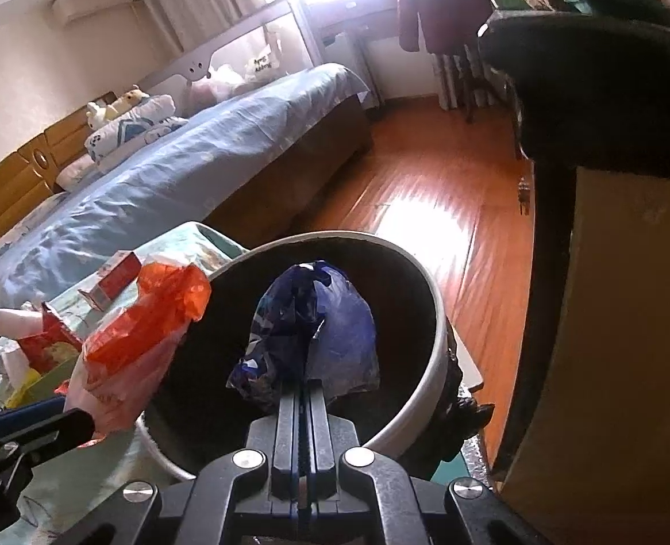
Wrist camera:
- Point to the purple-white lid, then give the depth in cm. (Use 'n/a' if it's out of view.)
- n/a
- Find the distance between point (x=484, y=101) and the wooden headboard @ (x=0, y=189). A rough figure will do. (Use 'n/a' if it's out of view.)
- about 339 centimeters
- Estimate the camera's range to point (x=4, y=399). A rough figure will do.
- about 30 centimeters
